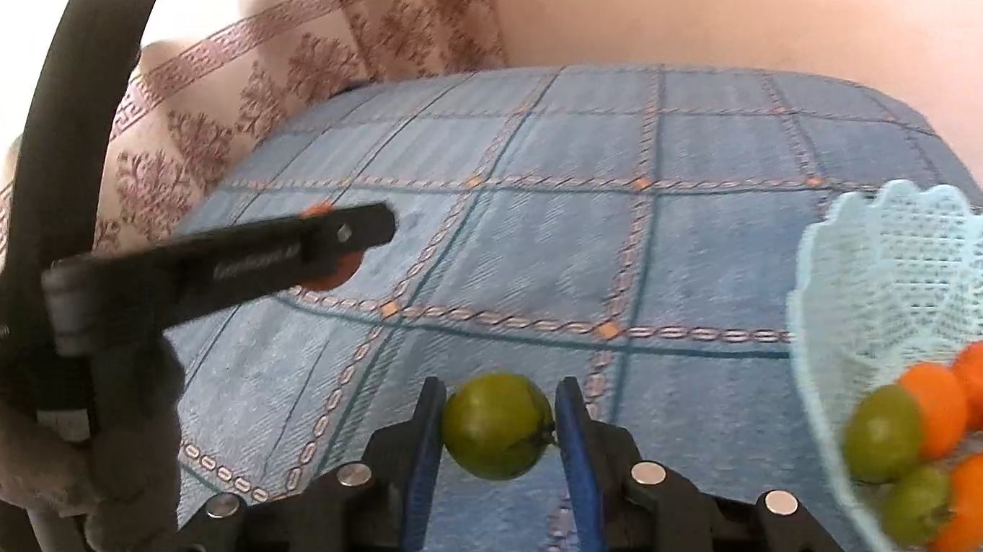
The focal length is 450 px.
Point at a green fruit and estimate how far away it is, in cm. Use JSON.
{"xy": [495, 421], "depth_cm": 10.4}
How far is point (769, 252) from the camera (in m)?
0.218
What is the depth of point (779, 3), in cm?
74.7
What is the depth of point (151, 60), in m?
0.408
